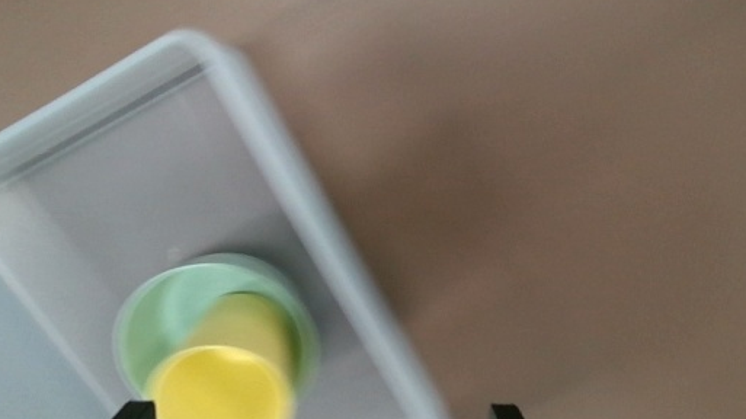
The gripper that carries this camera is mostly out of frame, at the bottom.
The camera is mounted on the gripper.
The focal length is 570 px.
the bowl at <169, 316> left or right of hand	left
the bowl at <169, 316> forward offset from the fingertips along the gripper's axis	21.4 centimeters
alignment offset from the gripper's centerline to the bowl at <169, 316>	12.0 centimeters left, 3.6 centimeters down
